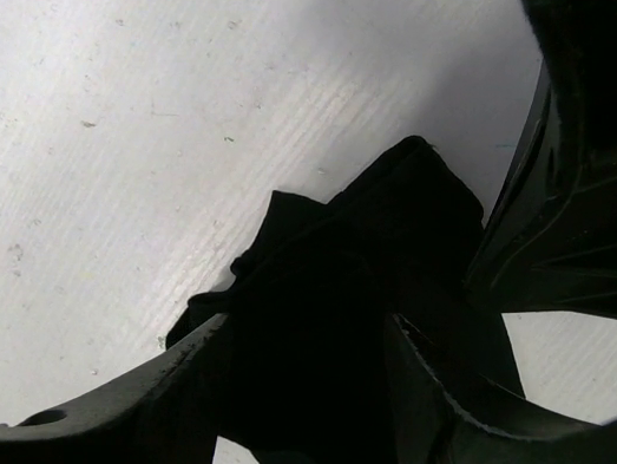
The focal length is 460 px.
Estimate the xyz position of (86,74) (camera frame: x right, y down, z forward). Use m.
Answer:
(-0.082, -0.058, 0.176)

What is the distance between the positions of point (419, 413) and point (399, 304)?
0.077 m

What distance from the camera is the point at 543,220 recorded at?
0.284 ft

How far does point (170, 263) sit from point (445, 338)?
0.360ft

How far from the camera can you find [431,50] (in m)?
0.163

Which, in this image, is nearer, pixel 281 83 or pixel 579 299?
pixel 579 299

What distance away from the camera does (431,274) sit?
16.3 centimetres

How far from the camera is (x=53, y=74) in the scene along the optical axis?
6.96 inches

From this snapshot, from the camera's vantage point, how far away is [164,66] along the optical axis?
173mm

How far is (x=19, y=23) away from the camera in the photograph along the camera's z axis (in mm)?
175

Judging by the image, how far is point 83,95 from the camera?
17.7cm

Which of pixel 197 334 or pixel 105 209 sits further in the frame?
pixel 105 209

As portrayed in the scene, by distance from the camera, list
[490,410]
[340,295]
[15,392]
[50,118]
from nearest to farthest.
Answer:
[490,410]
[340,295]
[50,118]
[15,392]

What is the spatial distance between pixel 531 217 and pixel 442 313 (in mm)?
81

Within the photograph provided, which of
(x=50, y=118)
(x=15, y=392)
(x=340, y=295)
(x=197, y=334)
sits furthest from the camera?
(x=15, y=392)

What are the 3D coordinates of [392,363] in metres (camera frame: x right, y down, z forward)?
(0.023, 0.036, 0.126)

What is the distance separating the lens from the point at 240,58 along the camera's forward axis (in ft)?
0.557

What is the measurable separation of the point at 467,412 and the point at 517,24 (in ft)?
0.474

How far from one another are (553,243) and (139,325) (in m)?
0.157

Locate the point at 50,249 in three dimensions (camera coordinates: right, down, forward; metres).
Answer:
(-0.103, 0.007, 0.188)

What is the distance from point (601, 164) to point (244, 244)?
135 mm

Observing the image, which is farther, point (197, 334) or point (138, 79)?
point (138, 79)

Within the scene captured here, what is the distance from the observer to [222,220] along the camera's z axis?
18.0 centimetres
